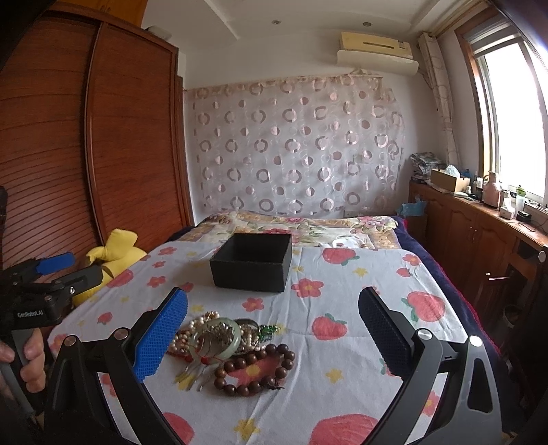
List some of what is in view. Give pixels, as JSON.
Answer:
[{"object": "brown wooden bead bracelet", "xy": [255, 371]}, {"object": "wooden cabinet", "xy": [480, 232]}, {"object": "pale green jade bangle", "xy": [216, 337]}]

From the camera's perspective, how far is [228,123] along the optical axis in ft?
6.692

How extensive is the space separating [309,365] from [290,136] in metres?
2.113

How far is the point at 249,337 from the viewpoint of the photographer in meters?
0.239

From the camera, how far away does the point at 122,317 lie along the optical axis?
0.275m

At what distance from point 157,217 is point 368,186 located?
1.935 meters

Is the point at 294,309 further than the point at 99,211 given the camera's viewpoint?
No

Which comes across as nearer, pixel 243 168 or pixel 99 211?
pixel 99 211

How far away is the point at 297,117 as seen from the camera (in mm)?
1909

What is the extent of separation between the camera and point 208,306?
31.8 centimetres

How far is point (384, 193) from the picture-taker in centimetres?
197.3

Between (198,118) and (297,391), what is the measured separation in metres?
2.533

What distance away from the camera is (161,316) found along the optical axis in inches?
3.09

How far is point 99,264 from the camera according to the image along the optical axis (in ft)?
1.989

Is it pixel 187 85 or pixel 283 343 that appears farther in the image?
pixel 187 85

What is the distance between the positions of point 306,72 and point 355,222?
1628 millimetres

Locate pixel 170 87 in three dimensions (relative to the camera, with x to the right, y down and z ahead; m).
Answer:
(-0.706, -0.988, 1.076)

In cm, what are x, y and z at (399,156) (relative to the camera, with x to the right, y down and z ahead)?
(131.6, -77.7, 181.4)
